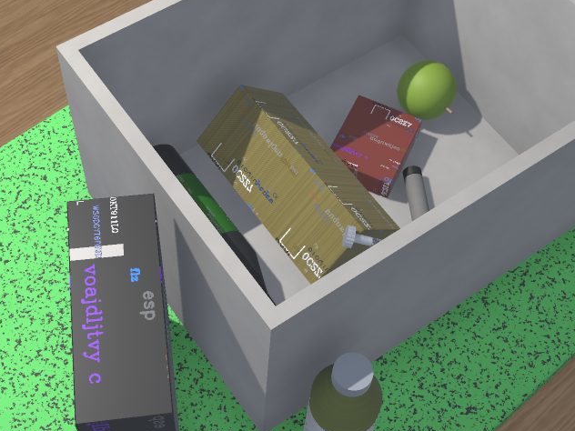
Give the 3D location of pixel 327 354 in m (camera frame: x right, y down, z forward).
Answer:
(0.032, 0.112, 0.824)

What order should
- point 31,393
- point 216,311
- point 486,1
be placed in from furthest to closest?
point 486,1 → point 31,393 → point 216,311

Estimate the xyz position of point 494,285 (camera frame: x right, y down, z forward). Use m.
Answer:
(0.198, 0.066, 0.976)

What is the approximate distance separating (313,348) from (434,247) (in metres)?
0.122

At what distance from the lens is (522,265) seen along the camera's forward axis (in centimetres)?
98.9

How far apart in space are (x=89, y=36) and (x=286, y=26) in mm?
221

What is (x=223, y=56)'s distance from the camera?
0.950 m

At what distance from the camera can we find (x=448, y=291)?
908 millimetres

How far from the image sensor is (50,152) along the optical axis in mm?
1030

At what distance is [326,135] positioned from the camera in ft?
3.455

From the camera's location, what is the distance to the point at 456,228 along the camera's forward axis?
30.88 inches

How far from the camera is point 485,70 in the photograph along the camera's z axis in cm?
102.8

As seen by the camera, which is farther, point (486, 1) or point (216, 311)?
point (486, 1)

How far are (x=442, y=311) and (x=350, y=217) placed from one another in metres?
0.138

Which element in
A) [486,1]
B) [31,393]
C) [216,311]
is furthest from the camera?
[486,1]

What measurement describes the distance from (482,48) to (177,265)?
0.392 metres

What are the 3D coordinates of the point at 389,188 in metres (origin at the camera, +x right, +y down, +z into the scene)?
(0.100, -0.026, 1.000)

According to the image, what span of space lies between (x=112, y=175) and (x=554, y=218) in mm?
404

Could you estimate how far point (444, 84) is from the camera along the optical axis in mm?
1024

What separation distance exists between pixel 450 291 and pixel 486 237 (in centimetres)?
7.9

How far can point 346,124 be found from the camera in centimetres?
102.8

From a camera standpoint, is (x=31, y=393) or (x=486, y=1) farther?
(x=486, y=1)
